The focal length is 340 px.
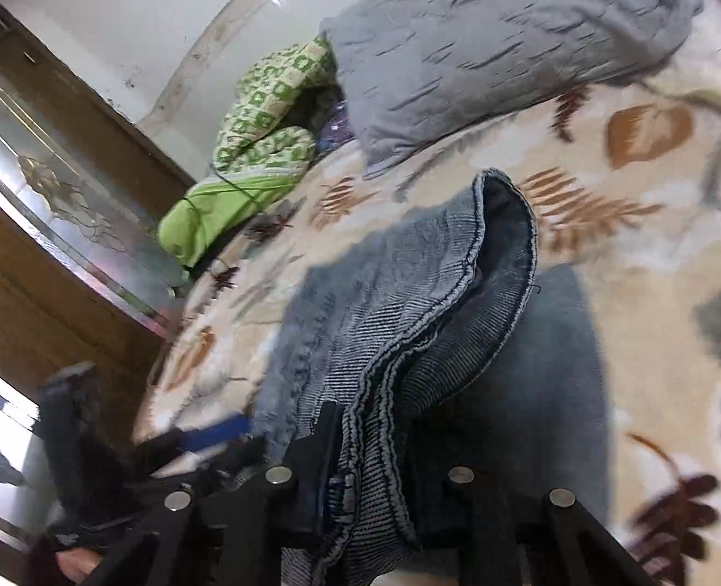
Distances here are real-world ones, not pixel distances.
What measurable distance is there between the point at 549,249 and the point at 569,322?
0.076 meters

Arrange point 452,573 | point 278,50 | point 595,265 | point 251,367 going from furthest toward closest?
point 278,50
point 251,367
point 595,265
point 452,573

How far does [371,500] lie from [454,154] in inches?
17.45

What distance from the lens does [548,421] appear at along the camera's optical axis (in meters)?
0.150

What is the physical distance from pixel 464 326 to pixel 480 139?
0.389 meters

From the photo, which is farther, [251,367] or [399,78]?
[399,78]

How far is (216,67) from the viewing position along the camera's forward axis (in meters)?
0.866

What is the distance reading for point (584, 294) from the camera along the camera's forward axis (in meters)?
0.186

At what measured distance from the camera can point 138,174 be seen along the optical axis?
1.016 m

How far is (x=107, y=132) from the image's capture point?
911 mm

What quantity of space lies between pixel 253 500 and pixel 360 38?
67.2 cm

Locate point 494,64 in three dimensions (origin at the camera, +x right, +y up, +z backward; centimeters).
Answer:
(17.6, 31.3, -34.8)

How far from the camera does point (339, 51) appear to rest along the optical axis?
20.78 inches

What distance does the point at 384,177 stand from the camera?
0.514 meters

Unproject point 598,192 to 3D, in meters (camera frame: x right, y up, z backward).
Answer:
(0.212, 0.096, -0.236)

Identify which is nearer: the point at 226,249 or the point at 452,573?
the point at 452,573

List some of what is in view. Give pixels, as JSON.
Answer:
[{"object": "jeans", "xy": [413, 320]}, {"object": "wooden mirrored wardrobe", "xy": [32, 200]}]

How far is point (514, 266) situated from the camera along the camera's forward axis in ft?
0.413
